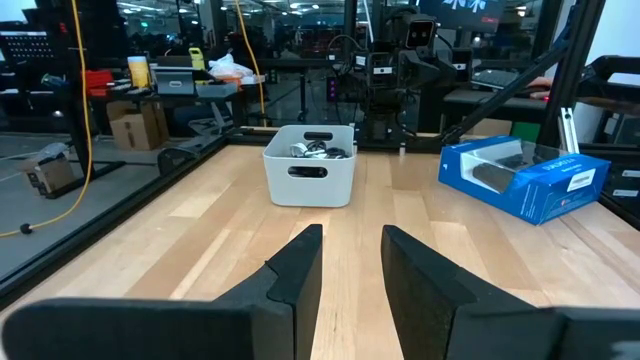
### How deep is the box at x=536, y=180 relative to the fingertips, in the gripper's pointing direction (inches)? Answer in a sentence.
The axial distance from the jaws to the box at x=536, y=180 is 12.5 inches.

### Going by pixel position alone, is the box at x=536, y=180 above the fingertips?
Yes.

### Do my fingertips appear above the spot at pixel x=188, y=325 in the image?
Yes.

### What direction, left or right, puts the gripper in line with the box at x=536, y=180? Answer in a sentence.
To line up with the box at x=536, y=180, the gripper must shift right.

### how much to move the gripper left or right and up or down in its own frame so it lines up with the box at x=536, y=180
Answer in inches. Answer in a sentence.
To line the gripper up with the box at x=536, y=180 in its own frame, it should move 11.0 inches right and 3.6 inches down.

